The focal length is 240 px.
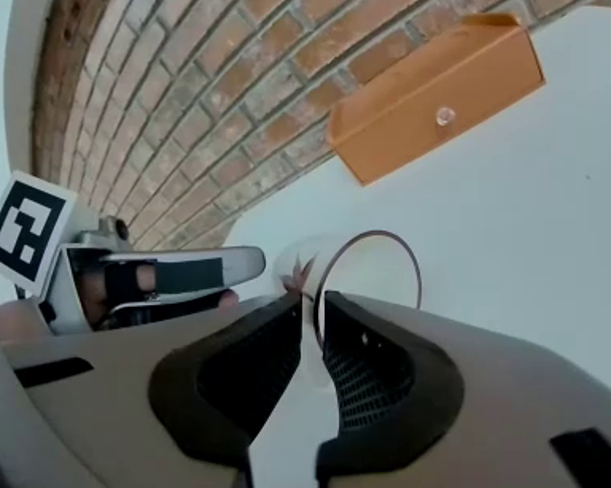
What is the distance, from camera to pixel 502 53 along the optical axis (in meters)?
0.138

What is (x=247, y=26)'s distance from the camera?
0.854 feet

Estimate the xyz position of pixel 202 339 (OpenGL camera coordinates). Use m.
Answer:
(-0.032, -0.031, -0.074)

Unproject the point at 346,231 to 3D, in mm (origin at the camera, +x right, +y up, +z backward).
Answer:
(45, 13, -267)

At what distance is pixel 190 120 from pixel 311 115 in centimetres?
24.9

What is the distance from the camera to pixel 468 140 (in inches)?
7.85

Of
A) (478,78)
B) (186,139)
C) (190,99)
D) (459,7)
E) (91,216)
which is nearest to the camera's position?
(91,216)

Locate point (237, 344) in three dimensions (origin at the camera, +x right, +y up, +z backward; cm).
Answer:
(-2.0, -3.2, -7.4)

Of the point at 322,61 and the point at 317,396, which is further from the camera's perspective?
the point at 322,61

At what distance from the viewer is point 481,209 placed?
160mm

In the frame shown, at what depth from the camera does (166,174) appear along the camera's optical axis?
0.529 meters

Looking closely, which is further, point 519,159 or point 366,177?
point 366,177

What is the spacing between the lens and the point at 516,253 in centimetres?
12.6

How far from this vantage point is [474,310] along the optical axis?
13.1 centimetres

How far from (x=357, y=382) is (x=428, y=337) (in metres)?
0.035

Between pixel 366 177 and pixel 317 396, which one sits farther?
pixel 366 177

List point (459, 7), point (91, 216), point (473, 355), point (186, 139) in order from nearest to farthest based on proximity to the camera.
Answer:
point (473, 355), point (91, 216), point (459, 7), point (186, 139)

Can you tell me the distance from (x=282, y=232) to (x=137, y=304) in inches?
9.98

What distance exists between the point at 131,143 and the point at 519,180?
712mm

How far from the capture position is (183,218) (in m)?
0.644

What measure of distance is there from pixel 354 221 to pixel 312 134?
0.208m

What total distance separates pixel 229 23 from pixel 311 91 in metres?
0.175

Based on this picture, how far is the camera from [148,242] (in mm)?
802
